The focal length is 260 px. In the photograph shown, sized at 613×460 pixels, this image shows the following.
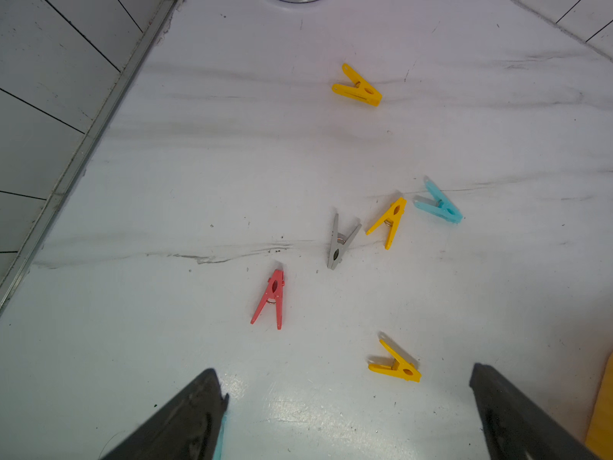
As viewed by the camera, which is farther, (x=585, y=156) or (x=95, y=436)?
(x=585, y=156)

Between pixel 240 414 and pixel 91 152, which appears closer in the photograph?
pixel 240 414

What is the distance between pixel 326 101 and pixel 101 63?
244mm

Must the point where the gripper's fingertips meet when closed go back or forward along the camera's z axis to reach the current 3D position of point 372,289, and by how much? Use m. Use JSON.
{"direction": "forward", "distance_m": 0.182}

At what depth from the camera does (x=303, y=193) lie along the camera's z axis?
0.284 m

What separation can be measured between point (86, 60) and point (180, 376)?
0.315m

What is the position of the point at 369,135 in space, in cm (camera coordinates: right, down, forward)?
(7.4, -10.2, 28.9)

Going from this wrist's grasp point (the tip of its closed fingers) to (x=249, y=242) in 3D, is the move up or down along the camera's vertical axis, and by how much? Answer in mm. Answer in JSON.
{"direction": "up", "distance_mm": 38}

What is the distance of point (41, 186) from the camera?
301mm

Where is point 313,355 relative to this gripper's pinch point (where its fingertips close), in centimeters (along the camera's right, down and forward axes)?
(-0.2, 7.3, 17.7)

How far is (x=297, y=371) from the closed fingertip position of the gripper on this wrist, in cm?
19.7

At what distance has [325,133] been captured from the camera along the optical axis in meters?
0.289

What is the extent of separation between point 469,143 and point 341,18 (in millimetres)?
205

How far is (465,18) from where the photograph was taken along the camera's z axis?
302 millimetres

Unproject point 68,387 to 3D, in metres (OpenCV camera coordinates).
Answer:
(-0.221, 0.138, 0.270)

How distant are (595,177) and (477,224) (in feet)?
0.587

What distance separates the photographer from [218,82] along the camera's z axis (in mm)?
293

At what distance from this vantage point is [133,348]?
27.2 cm

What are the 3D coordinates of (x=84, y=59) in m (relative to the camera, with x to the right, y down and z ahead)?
(-0.223, -0.162, 0.293)

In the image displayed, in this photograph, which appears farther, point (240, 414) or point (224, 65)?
point (224, 65)

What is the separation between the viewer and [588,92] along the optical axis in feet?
0.971

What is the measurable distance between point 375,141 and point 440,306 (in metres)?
0.191

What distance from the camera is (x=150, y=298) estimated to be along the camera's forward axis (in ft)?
0.904

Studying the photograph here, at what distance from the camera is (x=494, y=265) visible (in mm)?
279

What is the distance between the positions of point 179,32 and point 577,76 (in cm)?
49.2
